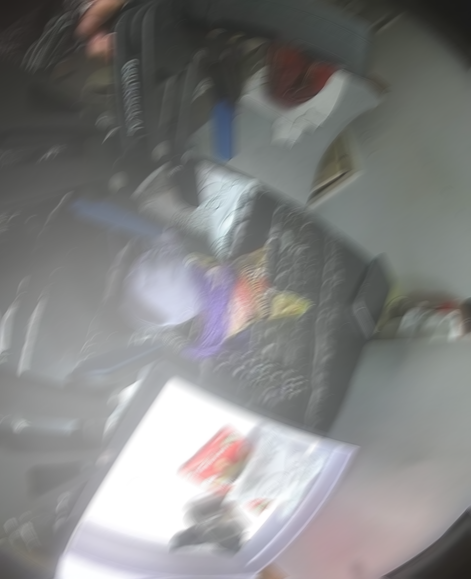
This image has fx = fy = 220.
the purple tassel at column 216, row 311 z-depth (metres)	0.151
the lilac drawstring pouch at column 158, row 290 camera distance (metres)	0.141
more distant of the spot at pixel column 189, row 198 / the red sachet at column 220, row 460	red sachet at column 220, row 460
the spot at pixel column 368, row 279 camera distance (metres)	0.279
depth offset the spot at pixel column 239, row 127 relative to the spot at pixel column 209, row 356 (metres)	0.394
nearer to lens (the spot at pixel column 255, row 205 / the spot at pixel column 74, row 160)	spot at pixel column 74, row 160
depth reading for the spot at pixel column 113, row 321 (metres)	0.161
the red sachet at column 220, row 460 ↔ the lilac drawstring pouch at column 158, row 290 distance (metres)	0.158
